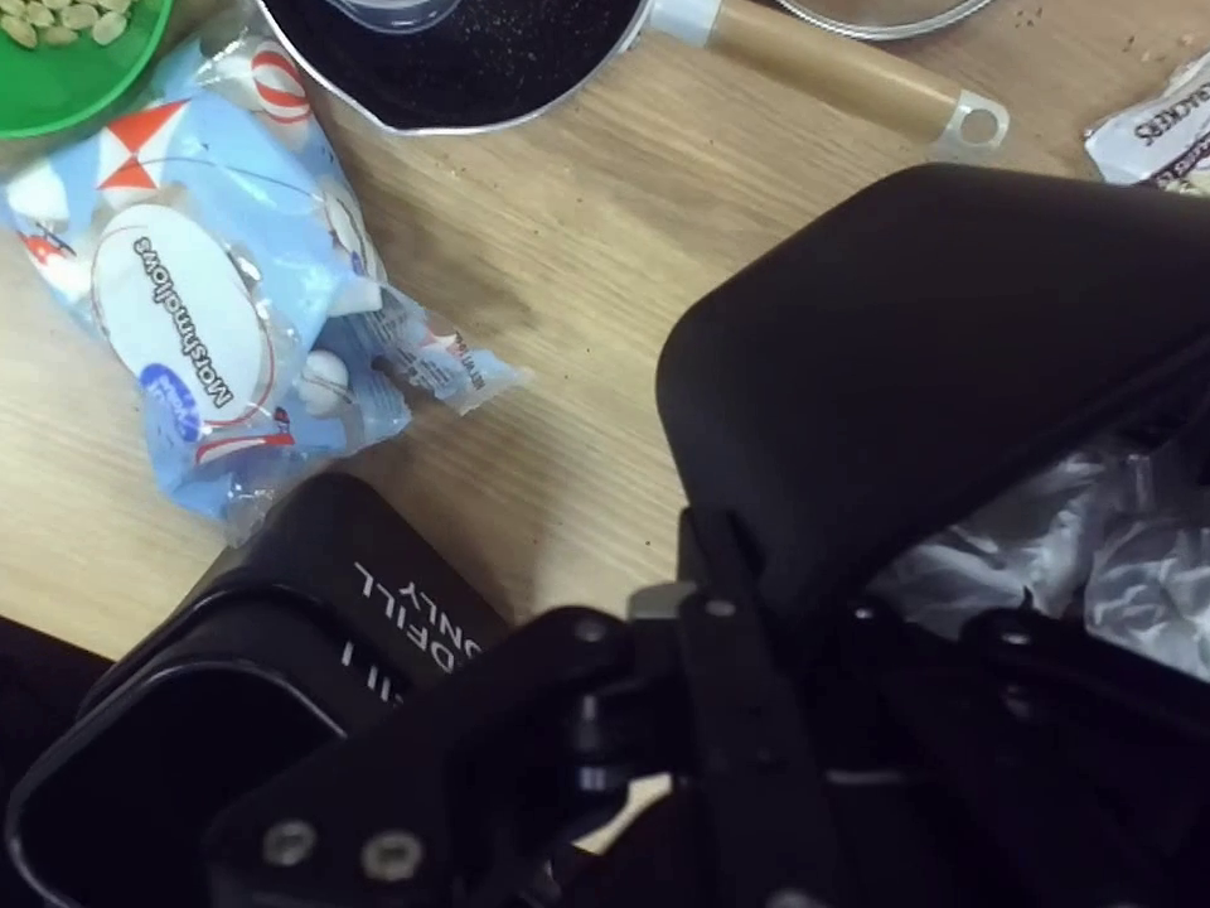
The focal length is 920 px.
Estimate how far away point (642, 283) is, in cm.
47.7
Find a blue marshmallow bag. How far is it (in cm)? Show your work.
Position in the image: (185, 218)
Edges: (129, 114), (353, 451)
Span in pixels = sqrt((353 - 129)**2 + (451 - 114)**2) = 405 px
True span ~ 16.9 cm
Distance from the camera = focal length * true span / span in pixels = 920 * 16.9 / 405 = 38.4 cm
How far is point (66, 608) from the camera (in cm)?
52.3
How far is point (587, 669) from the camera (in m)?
0.11
